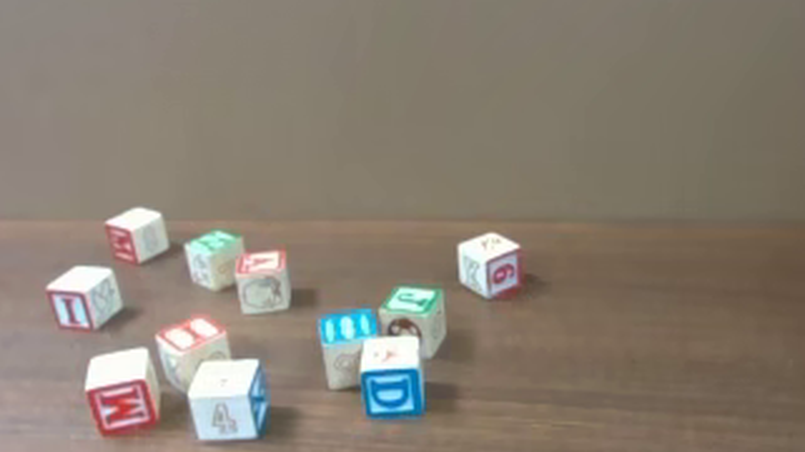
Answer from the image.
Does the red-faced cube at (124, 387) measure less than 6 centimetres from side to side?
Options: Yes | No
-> Yes
